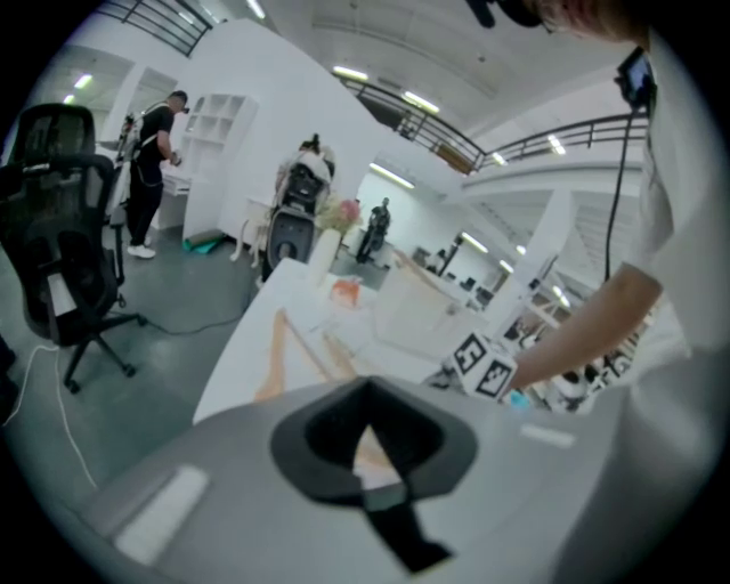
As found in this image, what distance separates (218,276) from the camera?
140.0cm

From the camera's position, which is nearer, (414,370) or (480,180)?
(414,370)

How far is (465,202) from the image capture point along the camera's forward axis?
311.3 cm

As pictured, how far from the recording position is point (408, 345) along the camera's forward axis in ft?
1.712

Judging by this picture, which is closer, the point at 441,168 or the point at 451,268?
the point at 441,168

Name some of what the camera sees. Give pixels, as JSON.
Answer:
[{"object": "black office chair", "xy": [63, 205]}]

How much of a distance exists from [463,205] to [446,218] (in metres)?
0.729

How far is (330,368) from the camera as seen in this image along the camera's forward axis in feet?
1.123

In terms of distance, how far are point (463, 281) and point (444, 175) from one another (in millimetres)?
3236

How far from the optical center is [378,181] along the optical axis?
3.767m

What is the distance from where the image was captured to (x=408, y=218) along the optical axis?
4.163 meters

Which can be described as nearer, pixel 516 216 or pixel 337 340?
pixel 337 340

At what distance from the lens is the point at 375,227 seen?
3.795 metres

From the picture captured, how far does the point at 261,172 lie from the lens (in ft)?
5.593

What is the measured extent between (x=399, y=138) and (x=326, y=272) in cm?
363.8

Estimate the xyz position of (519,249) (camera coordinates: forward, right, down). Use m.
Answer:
(3.463, 3.885, -1.107)

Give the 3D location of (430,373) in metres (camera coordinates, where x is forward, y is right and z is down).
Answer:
(0.477, 0.193, 0.247)

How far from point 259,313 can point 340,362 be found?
0.737ft
